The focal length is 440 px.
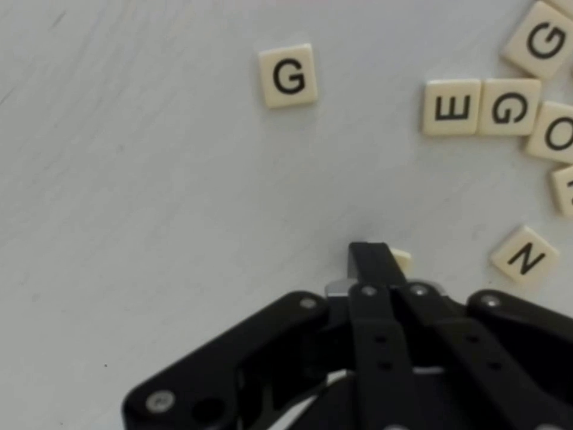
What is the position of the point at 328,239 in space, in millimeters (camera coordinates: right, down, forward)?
(17, 10, 173)

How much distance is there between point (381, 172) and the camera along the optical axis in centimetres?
16.2

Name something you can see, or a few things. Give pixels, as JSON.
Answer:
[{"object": "tile", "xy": [400, 260]}]

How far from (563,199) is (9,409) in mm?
263

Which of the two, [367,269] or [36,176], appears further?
[36,176]

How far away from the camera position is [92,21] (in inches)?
5.94

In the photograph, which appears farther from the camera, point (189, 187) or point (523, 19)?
point (189, 187)

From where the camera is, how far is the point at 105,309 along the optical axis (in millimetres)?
192

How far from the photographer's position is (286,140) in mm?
161

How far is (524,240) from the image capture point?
0.540 feet

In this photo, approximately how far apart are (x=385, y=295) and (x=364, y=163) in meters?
0.056

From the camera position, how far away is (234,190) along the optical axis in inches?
6.64

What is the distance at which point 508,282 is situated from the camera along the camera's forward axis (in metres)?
0.174

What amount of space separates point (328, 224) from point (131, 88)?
8.8cm

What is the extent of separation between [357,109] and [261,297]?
0.280 feet

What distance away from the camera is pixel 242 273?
0.594 ft

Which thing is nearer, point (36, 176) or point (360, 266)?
point (360, 266)

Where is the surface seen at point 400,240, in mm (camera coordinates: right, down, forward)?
(45, 10, 171)
